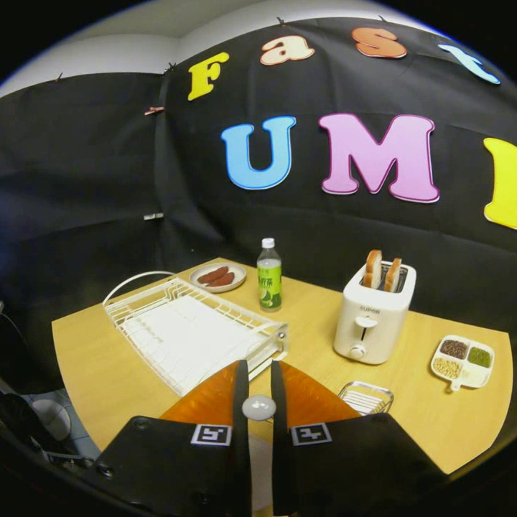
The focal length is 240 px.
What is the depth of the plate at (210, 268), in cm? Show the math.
Actual size ≈ 19.3 cm
Opposite edges: (189, 277), (245, 277)
Apparent size = 245 − 189 = 56 px
Depth = focal length × actual size ÷ apparent size = 240 × 19.3 ÷ 56 = 82.7 cm
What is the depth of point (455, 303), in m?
0.52
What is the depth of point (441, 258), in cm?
51.4
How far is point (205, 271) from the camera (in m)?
0.81
